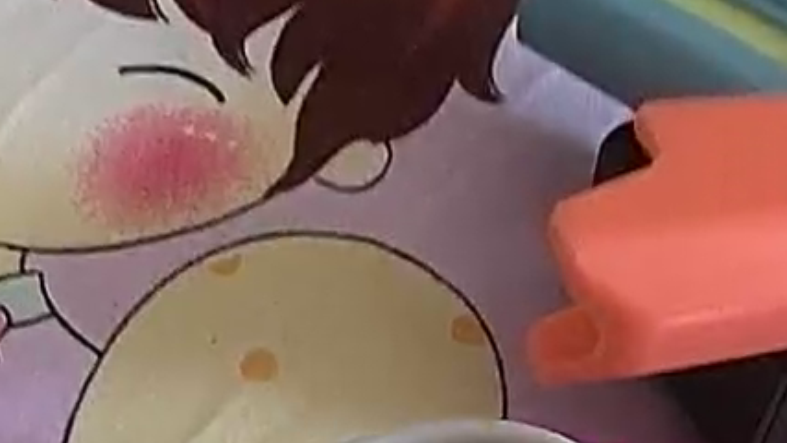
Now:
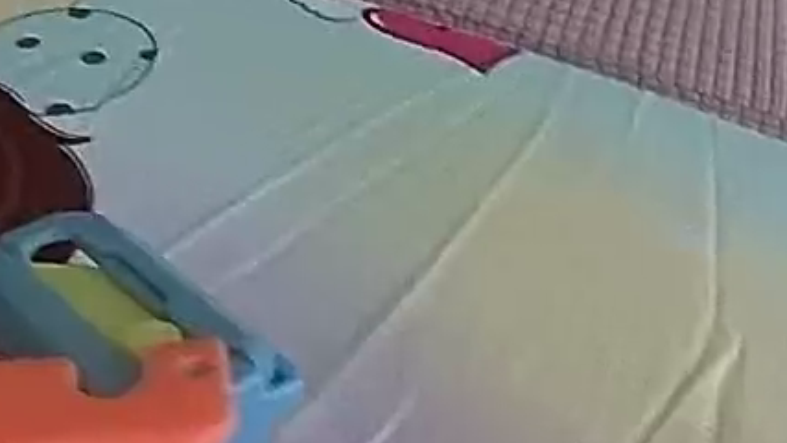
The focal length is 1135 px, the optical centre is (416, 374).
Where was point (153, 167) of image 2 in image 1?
out of view
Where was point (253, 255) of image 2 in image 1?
out of view
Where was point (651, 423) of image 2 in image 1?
out of view
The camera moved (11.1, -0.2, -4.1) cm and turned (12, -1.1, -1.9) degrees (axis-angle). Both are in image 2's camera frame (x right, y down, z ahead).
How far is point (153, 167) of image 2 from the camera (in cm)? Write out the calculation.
Match in image 1: out of view, so can't triangulate
Depth by eye ≈ 28.9 cm
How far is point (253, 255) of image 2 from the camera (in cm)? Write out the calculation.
Match in image 1: out of view, so can't triangulate
Depth by eye ≈ 27.3 cm
